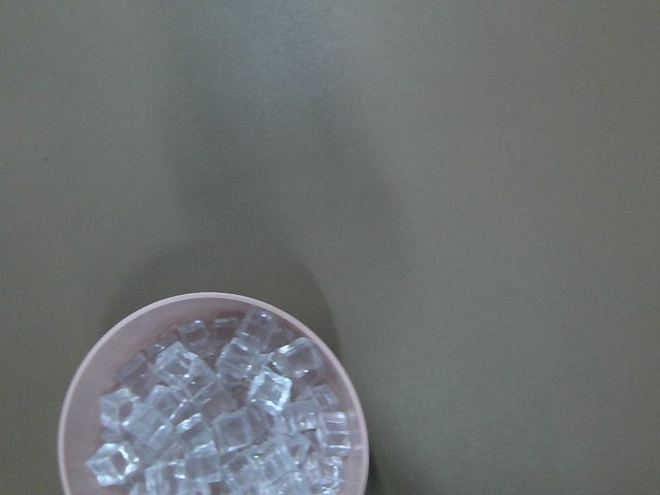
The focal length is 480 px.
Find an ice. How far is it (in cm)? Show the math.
Location: (296, 358)
Edges: (290, 344), (304, 374)
Size in pixels = sqrt((304 - 290)^2 + (374 - 344)^2) = 33 px
Actual size: about 2.4 cm
Depth = focal length * actual size / size in pixels = 480 * 2.4 / 33 = 34.9 cm
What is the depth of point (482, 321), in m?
0.400
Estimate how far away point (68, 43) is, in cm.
42.4
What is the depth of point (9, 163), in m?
0.421
